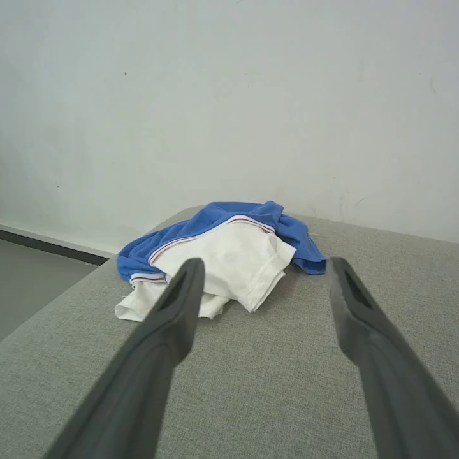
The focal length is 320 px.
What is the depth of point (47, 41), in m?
0.730
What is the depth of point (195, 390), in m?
0.250
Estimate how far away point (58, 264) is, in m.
1.031
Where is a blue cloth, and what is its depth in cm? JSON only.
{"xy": [215, 214], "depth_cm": 39.8}
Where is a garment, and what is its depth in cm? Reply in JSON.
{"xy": [245, 240], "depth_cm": 34.0}
